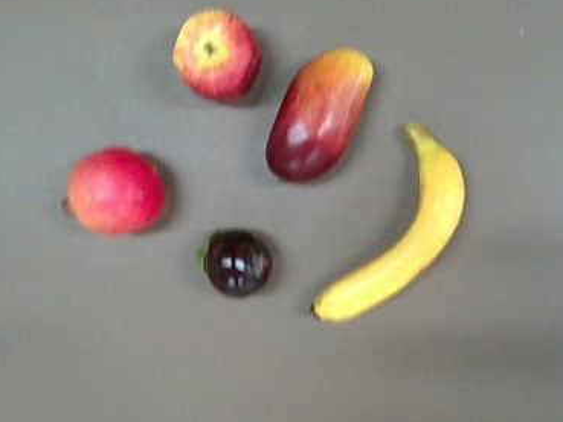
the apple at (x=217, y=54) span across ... 7 cm
